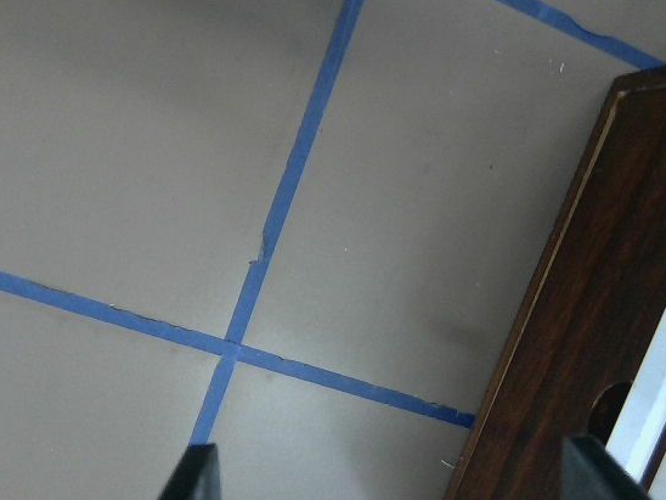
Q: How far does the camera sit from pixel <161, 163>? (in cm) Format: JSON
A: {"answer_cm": 30.6}
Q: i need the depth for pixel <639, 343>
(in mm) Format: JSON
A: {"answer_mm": 243}
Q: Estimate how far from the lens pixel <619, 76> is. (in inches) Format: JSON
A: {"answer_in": 13.0}
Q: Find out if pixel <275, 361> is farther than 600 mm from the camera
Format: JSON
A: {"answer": false}
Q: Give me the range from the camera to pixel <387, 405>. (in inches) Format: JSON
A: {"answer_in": 13.7}
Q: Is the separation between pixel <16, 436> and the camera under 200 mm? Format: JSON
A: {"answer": false}
